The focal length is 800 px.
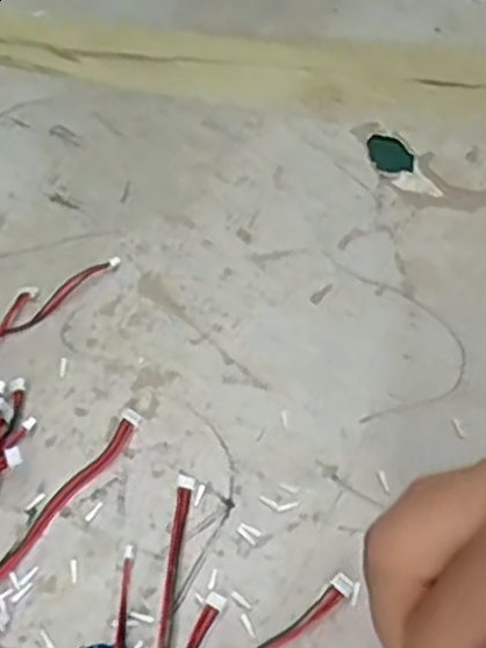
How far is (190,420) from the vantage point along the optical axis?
269 mm

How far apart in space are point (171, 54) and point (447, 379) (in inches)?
7.83

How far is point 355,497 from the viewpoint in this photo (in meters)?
0.252

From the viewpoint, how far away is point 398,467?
0.255 metres

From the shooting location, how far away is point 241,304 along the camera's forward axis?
29.1 centimetres

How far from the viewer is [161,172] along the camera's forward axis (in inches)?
12.92

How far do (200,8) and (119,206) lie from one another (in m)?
0.124

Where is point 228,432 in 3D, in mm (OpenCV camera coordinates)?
(-5, 36, 266)

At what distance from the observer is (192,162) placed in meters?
0.331

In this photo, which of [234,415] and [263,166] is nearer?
[234,415]

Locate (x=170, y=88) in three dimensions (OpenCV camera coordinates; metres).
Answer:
(-0.032, -0.104, 0.350)

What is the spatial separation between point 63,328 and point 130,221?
54 millimetres

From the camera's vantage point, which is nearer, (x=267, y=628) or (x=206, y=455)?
(x=267, y=628)

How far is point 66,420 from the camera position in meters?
0.272

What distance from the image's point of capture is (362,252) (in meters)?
0.297

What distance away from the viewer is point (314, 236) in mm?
305

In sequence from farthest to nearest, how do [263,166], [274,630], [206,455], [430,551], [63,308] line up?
[263,166], [63,308], [206,455], [274,630], [430,551]

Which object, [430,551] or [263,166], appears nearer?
[430,551]

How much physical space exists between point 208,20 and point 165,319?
16.7cm

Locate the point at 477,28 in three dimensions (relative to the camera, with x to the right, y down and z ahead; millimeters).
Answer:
(108, -137, 362)

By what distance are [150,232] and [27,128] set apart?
0.081 metres

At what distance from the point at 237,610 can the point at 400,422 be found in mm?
79

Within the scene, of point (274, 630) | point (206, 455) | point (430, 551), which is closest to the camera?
point (430, 551)
